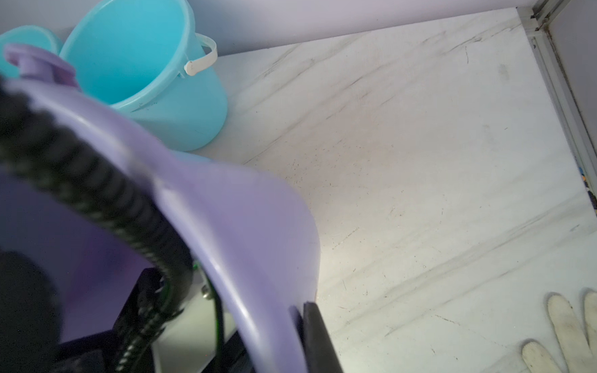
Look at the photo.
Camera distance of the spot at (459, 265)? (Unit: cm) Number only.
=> 34
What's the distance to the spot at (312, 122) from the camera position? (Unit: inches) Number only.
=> 17
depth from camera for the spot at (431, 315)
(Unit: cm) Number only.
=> 33
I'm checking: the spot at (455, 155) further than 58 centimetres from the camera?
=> No.
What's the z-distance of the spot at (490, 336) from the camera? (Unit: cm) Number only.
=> 31
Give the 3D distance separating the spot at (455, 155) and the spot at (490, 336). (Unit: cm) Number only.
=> 25
